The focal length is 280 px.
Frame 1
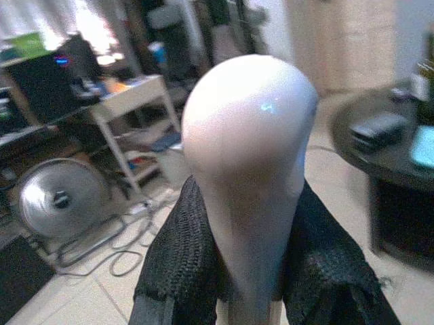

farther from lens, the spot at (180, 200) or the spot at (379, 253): The spot at (379, 253)
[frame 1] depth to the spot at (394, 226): 94 cm
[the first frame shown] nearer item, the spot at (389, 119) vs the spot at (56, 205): The spot at (389, 119)
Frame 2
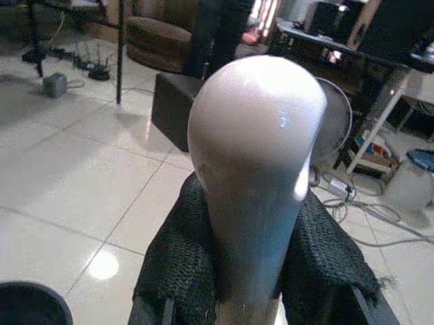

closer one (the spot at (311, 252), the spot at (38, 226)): The spot at (311, 252)
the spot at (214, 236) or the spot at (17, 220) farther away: The spot at (17, 220)
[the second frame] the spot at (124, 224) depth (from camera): 92 cm
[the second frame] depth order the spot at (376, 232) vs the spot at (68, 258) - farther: The spot at (376, 232)
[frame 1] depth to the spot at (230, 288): 7 cm
